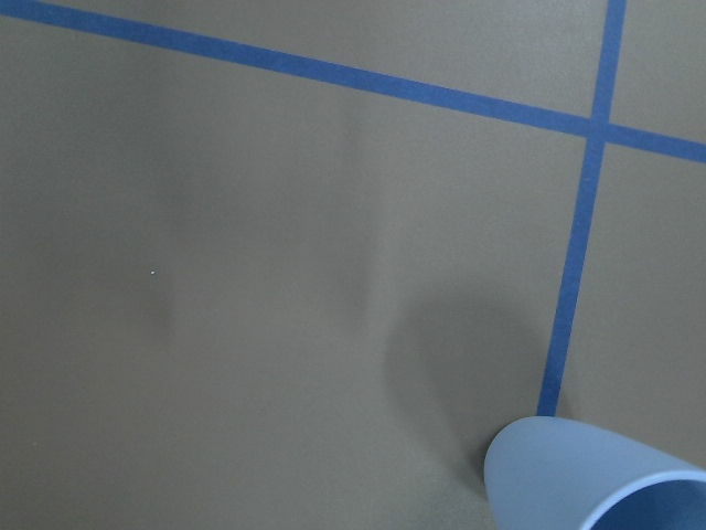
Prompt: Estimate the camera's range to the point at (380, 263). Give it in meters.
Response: I'd say 0.259 meters.

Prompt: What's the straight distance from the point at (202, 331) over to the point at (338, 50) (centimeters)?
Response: The distance is about 15.5 centimeters.

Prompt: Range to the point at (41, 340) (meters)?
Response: 0.246 meters, roughly.

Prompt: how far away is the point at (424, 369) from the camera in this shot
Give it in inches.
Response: The point at (424, 369) sits about 10.3 inches away.

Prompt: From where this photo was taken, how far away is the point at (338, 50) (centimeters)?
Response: I'd say 25.6 centimeters.

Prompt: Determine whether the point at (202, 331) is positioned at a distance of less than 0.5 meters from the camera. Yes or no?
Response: yes

